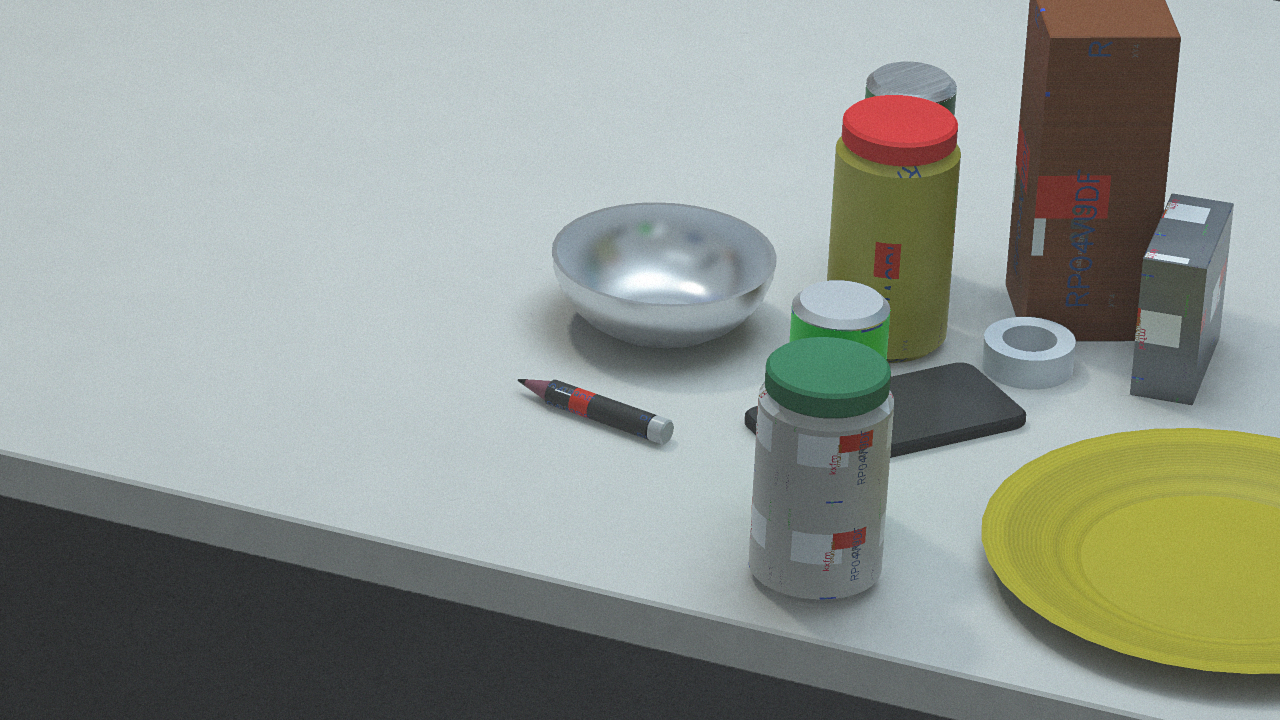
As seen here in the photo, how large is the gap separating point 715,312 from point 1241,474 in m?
0.32

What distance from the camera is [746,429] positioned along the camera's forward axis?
10.033 feet

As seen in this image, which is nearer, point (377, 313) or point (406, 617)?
point (377, 313)

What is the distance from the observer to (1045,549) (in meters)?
2.94

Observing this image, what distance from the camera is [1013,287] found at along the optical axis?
3197mm

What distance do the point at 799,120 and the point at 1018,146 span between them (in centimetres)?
26.5

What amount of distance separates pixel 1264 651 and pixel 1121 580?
10.5 cm

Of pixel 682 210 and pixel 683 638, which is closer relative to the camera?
pixel 683 638

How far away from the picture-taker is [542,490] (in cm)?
298.8

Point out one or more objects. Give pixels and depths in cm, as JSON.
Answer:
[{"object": "marker", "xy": [602, 409], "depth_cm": 304.7}, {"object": "jar", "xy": [898, 214], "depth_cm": 308.1}]

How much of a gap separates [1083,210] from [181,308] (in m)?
0.53

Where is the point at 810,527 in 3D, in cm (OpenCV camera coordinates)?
(9.0, 8.9, 286.6)

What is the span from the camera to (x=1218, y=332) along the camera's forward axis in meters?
3.17

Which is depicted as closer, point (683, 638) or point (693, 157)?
point (683, 638)

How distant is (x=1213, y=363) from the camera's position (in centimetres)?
315.1

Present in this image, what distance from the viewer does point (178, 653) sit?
3.98 meters

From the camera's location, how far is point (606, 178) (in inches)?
131.00

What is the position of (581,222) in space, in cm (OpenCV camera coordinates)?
(-3.4, -8.1, 317.6)
